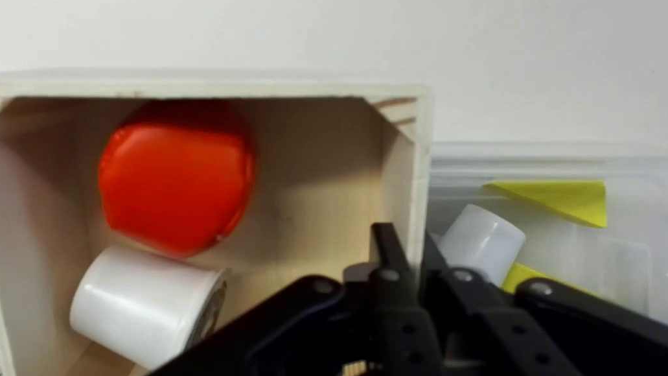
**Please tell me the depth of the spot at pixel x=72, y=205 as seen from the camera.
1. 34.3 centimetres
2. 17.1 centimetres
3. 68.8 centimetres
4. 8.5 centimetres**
2

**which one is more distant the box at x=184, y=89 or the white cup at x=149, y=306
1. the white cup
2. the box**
1

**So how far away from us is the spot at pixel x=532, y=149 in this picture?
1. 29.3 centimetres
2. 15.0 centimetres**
1

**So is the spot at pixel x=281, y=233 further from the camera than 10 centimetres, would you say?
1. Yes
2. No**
1

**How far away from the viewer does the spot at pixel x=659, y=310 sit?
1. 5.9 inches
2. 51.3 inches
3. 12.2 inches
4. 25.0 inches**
3

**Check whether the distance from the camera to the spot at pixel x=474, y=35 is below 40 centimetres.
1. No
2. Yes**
2

